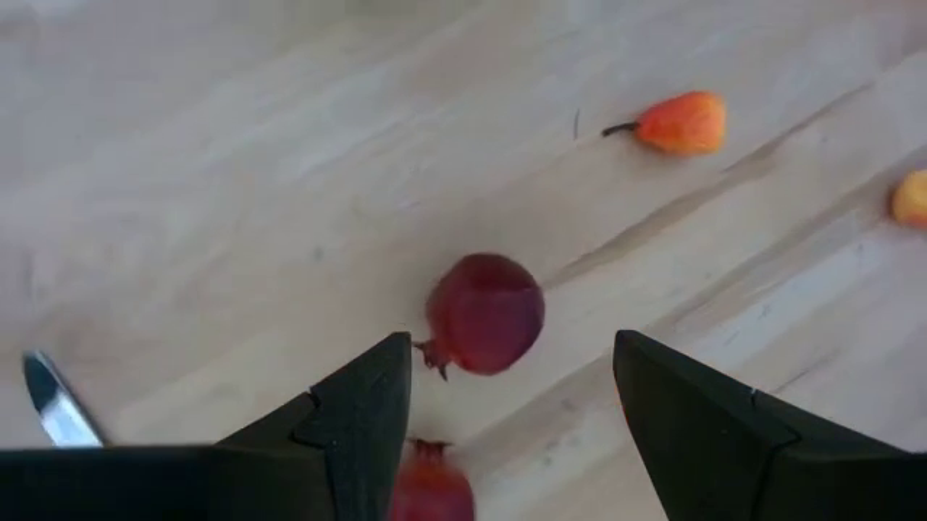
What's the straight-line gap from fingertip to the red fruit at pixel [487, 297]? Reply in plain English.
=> Measured at the fingertips, my distance to the red fruit at pixel [487, 297] is 70 mm.
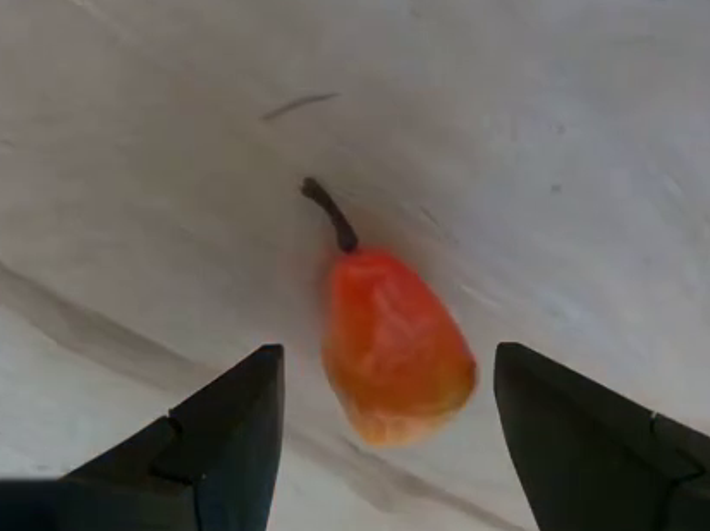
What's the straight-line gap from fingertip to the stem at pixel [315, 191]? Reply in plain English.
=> Measured at the fingertips, my distance to the stem at pixel [315, 191] is 36 mm.
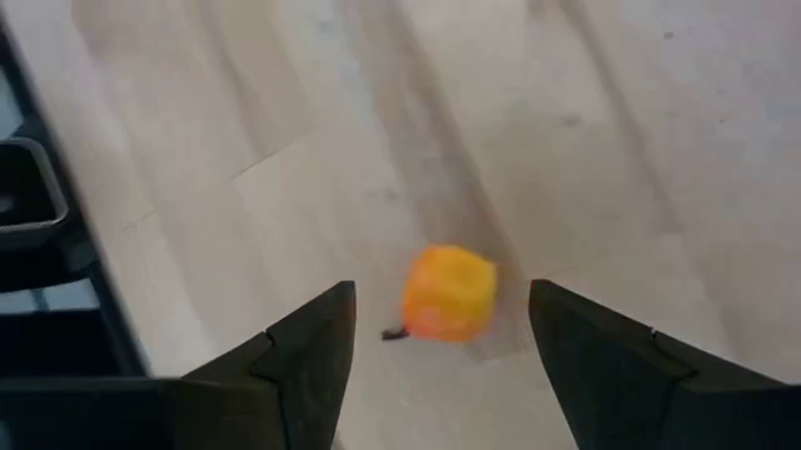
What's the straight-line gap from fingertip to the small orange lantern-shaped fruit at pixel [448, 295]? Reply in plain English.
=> Measured at the fingertips, my distance to the small orange lantern-shaped fruit at pixel [448, 295] is 3 mm.
